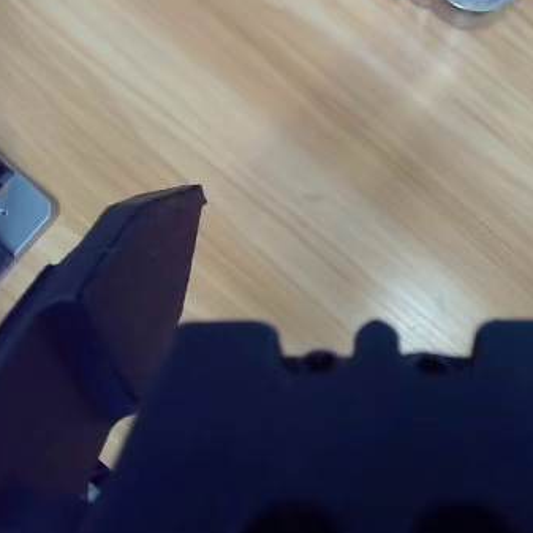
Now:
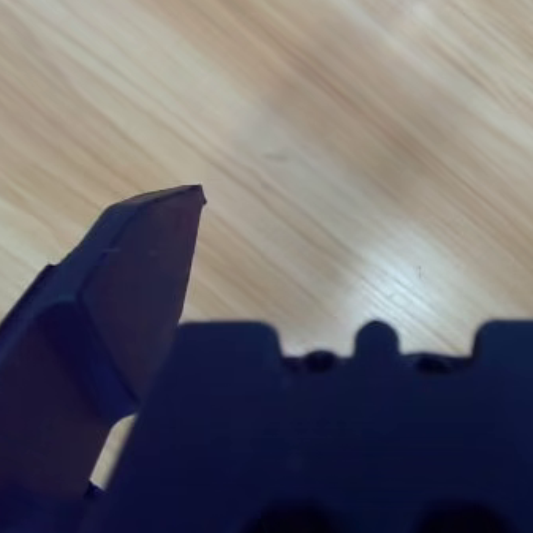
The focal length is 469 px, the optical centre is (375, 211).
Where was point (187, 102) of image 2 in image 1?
[236, 148]
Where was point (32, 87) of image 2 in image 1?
[102, 133]
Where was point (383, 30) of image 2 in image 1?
[410, 87]
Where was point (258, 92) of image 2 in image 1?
[298, 140]
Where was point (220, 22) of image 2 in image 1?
[267, 79]
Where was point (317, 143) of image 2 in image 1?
[349, 186]
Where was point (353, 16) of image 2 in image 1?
[384, 74]
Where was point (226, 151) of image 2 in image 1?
[269, 191]
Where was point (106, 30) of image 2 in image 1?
[168, 85]
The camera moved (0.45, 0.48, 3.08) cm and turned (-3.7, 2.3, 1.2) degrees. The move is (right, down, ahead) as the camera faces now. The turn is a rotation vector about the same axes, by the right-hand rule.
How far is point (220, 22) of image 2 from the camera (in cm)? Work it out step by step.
Same point in image 1: (267, 79)
Lens distortion: small
With the camera's turn undone = (267, 79) rotated by (3.7, -2.3, -1.2) degrees = (241, 47)
Shift in y = 47 - 22 = 25 px
Pixels from centre = 47 - 211 = -164 px
Depth = (focal length * move down - pixels from centre * move ahead) / shift = (469 * 0.48 - (-164) * 3.08) / 25 = (225.12 - (-505.12)) / 25 = 730.24 / 25 = 29.2 cm
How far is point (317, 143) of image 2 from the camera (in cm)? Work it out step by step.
Same point in image 1: (349, 186)
Lens distortion: small
With the camera's turn undone = (349, 186) rotated by (3.7, -2.3, -1.2) degrees = (329, 156)
Shift in y = 156 - 143 = 13 px
Pixels from centre = 156 - 211 = -55 px
Depth = (focal length * move down - pixels from centre * move ahead) / shift = (469 * 0.48 - (-55) * 3.08) / 13 = (225.12 - (-169.4)) / 13 = 394.52 / 13 = 30.3 cm
